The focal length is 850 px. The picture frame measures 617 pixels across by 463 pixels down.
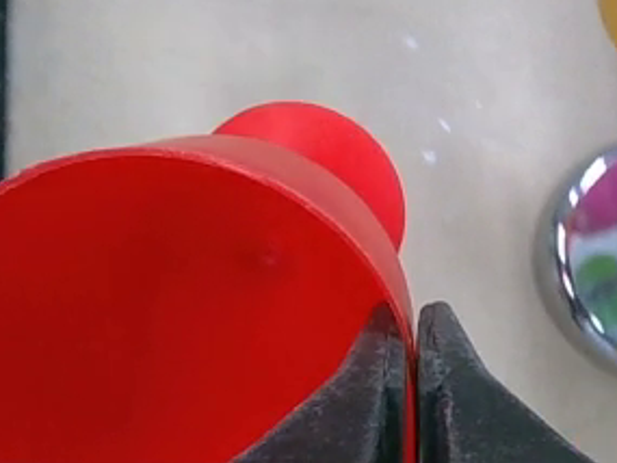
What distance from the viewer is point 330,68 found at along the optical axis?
0.50m

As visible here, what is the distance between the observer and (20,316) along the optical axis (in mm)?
156

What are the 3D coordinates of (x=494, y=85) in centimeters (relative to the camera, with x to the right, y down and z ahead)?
(11.3, -8.9, 50.5)

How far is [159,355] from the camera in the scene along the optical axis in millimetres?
180

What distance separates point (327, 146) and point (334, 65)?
9.61 inches

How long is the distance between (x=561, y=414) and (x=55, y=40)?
35.3cm

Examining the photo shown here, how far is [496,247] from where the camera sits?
48.2cm

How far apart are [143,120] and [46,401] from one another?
0.34m

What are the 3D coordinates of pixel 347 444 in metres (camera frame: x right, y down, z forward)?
(0.004, 0.022, 0.088)

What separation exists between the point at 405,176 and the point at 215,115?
11.3 centimetres

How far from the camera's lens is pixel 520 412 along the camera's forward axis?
9.5 centimetres

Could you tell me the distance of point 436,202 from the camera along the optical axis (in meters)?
0.49

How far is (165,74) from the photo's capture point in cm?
49.5

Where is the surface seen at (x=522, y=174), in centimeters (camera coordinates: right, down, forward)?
(12.7, -3.4, 49.4)

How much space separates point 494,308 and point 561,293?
3.9cm

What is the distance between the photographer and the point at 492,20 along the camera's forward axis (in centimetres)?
51.5

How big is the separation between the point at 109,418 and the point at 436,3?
0.40 metres

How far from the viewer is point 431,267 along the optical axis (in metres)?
0.48
